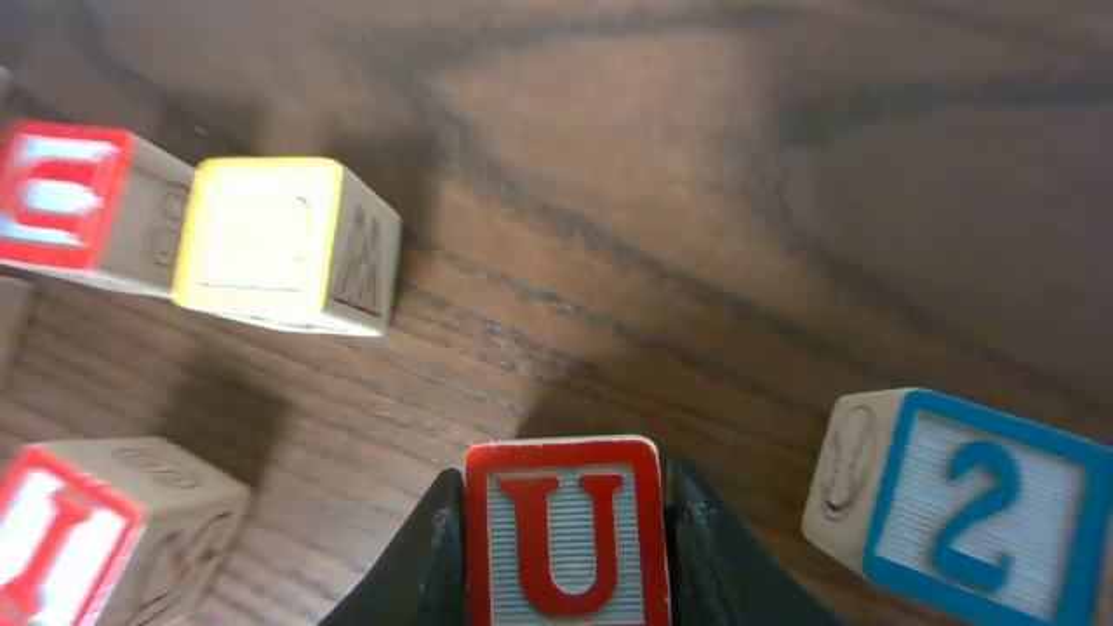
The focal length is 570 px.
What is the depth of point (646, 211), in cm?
12.8
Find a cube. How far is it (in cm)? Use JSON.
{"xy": [287, 266], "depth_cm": 10.3}
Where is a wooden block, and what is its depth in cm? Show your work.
Location: (562, 494)
Edges: (466, 531), (663, 531)
Size in the image = 663 - 466 = 197 px
Real size ≈ 2.9 cm
Distance = focal length · real size / size in the image = 570 · 2.9 / 197 = 8.4 cm
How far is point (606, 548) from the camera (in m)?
0.08
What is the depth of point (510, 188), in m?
0.13
